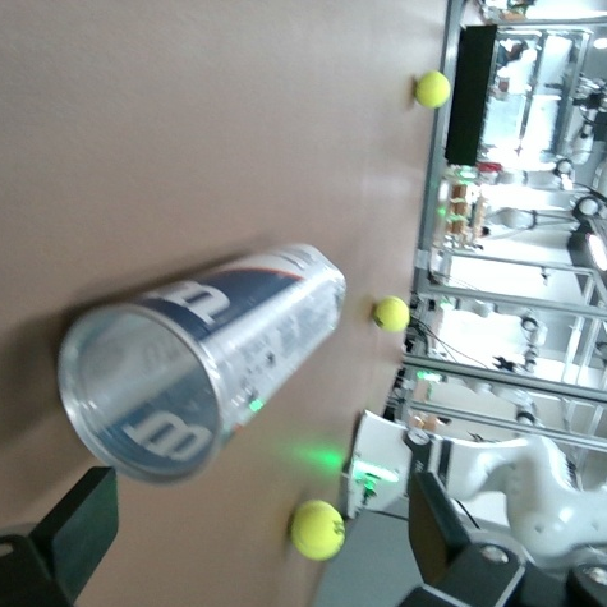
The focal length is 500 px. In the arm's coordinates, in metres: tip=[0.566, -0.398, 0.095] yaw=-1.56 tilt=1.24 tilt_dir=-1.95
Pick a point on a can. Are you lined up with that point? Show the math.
Can: at (203, 357)
Where the gripper would land, going straight down: (31, 432)
Error right in the image: about 0.034 m
Error up in the image: about 0.028 m
Image right, in the arm's axes = (cos(yaw), sin(yaw)) = (cos(-1.56), sin(-1.56)) = (0.011, -1.000)
Image up, in the arm's axes = (-sin(yaw), cos(yaw)) = (1.000, 0.011)
Move = error right * image right + error up * image up = 0.034 * (0.011, -1.000) + 0.028 * (1.000, 0.011) = (0.028, -0.034) m
Goal = tip + move = (0.566, -0.398) + (0.028, -0.034) = (0.594, -0.432) m
Distance to move = sqrt(0.028^2 + (-0.034)^2) = 0.044 m
Lined up (within 0.02 m)? 0.044 >= 0.02, so no
